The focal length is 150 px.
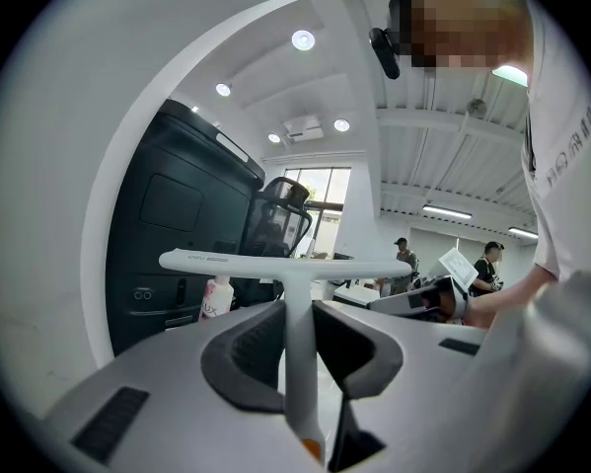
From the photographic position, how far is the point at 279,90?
10.321 ft

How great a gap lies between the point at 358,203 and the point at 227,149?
483.0cm

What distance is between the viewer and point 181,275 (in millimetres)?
367

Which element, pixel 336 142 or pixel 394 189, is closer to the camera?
pixel 394 189

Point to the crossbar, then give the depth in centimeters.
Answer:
(284, 266), 11.5 centimeters

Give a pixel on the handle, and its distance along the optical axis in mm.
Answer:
(297,357), 93 mm

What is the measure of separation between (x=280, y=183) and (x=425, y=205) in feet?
10.911

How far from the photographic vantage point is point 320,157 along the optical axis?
5.049 meters

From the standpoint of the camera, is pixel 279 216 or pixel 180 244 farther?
pixel 279 216

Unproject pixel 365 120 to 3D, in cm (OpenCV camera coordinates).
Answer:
(80.6, -131.6, 133.7)

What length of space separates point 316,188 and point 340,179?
983 mm

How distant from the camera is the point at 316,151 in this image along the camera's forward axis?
15.988 feet

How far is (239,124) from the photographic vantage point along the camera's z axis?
14.787 feet

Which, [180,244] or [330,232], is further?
[330,232]

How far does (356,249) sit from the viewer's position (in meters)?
4.402

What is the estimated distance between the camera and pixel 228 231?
51.1 cm

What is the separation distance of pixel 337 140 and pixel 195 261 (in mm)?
5707

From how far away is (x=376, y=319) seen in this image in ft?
0.240

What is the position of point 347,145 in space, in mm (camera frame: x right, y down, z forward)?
(1742, -3004, 4294)
